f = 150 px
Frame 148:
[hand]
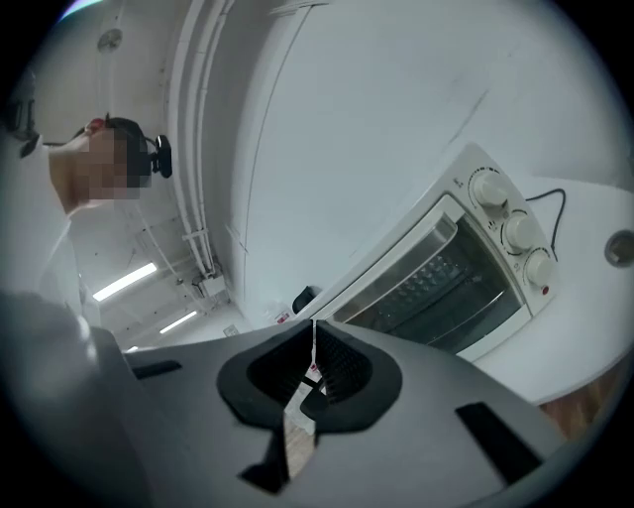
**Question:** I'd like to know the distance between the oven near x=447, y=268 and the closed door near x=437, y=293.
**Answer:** roughly 7.3 cm

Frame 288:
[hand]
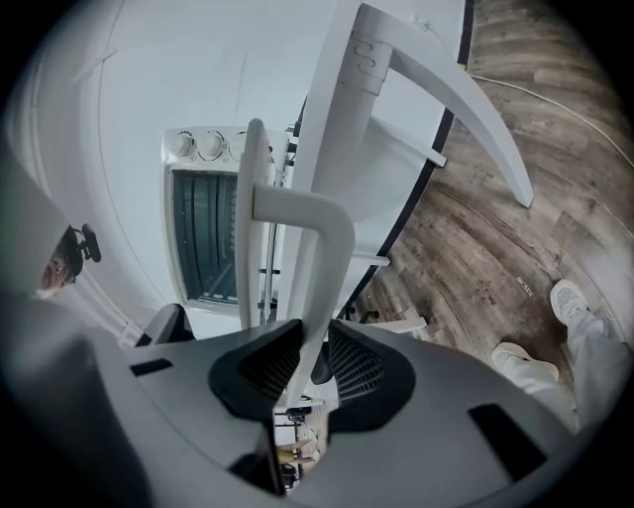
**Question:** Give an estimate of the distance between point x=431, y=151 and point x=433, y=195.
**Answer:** roughly 23.9 cm

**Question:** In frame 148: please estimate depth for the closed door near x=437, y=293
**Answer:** roughly 33.4 cm

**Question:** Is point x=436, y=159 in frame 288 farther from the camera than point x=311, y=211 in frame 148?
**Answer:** nope

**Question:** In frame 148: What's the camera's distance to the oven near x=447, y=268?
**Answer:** roughly 32.6 cm

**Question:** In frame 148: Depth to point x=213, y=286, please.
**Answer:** roughly 329.3 cm

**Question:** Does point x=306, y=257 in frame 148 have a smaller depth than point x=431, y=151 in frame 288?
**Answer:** nope

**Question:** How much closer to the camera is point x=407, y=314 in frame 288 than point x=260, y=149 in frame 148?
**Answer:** 21.8 cm

